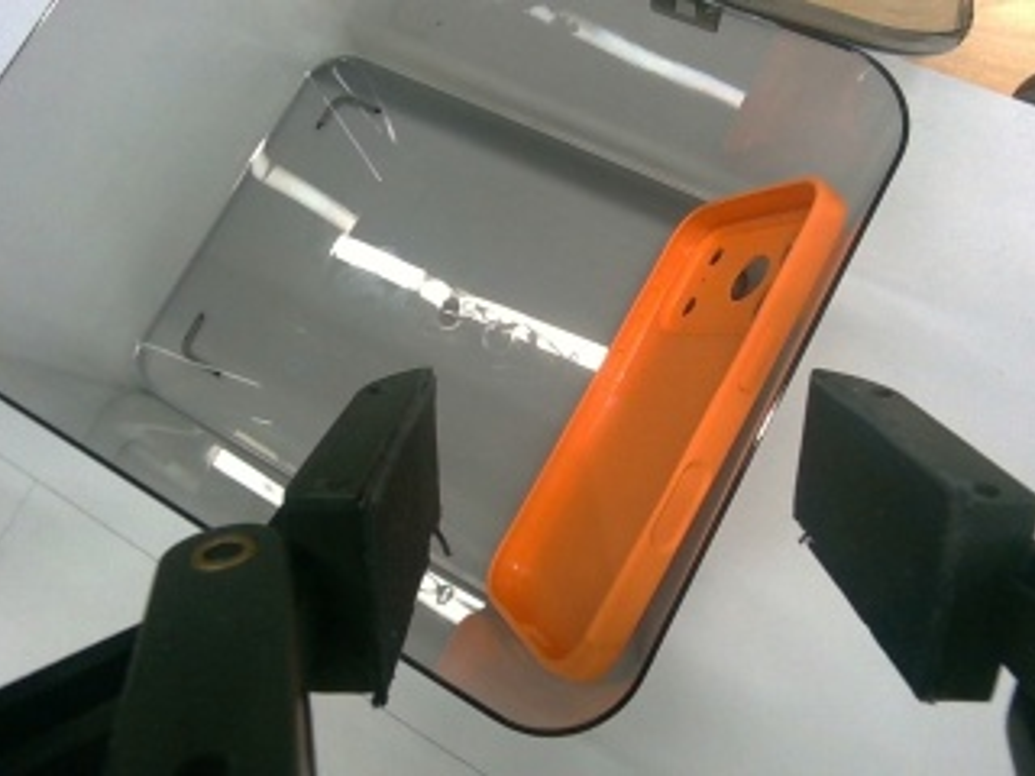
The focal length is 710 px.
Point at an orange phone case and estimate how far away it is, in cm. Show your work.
Location: (719, 308)
Edge pixels: (530, 647), (797, 181)
Apparent size = sqrt((797 - 530)**2 + (647 - 181)**2) = 537 px
Actual size ~ 15.5 cm
Depth = focal length * actual size / apparent size = 710 * 15.5 / 537 = 20.5 cm
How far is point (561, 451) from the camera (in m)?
0.247
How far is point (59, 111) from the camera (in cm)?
21.5
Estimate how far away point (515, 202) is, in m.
0.275
